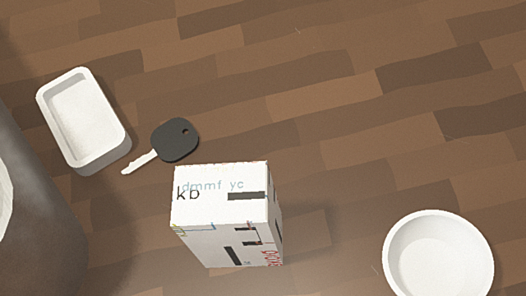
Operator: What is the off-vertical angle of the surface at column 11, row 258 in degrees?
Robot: 0°.
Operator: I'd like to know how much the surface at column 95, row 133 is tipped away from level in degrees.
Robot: 0°.
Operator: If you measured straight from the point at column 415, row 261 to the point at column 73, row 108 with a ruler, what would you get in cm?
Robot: 23 centimetres.
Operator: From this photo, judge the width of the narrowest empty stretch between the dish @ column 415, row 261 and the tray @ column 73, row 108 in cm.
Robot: 16 centimetres.
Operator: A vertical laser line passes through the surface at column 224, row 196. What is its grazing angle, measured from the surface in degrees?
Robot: 90°.
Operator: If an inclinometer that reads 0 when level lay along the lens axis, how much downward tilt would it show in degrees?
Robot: 62°.
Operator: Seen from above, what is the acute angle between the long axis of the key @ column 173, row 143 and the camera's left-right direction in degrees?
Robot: 34°.
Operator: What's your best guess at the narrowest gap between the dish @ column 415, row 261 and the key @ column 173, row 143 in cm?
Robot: 12 centimetres.
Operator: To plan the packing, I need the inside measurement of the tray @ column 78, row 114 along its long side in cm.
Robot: 6 centimetres.
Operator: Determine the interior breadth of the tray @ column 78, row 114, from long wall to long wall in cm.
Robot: 3 centimetres.
